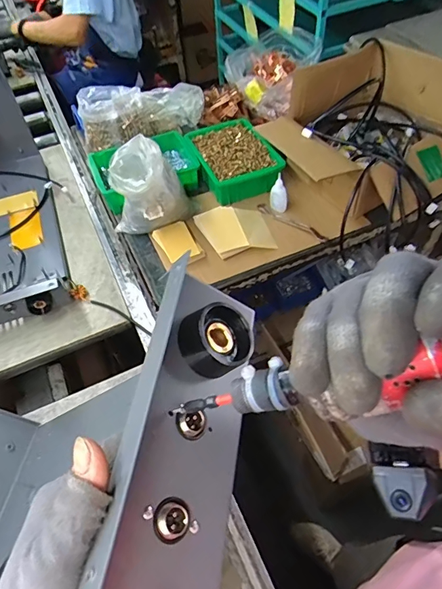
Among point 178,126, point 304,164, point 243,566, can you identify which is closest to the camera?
point 243,566

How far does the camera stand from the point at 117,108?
3.401 feet

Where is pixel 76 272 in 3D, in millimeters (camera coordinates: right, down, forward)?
(-321, -49, 926)

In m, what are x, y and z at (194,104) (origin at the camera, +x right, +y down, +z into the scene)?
(-0.074, -0.543, 1.190)

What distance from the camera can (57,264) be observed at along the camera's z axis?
3.015 ft

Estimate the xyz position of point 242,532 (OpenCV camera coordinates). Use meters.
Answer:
(0.031, 0.345, 0.605)

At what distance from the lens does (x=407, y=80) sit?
95.9cm

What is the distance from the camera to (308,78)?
2.983ft

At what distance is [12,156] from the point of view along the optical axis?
1.123 metres

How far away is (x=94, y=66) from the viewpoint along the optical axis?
1.701 m

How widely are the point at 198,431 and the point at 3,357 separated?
0.684 metres

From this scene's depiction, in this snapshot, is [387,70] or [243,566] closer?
[243,566]

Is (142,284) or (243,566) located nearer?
(243,566)

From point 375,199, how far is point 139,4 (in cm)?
215.2

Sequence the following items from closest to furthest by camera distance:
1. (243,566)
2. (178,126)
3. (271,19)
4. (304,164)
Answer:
(243,566) → (304,164) → (178,126) → (271,19)

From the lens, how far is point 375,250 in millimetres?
1260

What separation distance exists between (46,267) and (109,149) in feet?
1.176

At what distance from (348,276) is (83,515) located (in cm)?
124.3

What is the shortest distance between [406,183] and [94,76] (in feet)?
4.576

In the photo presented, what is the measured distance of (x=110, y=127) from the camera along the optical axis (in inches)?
41.39

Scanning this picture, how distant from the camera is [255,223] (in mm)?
965

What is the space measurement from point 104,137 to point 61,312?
485mm
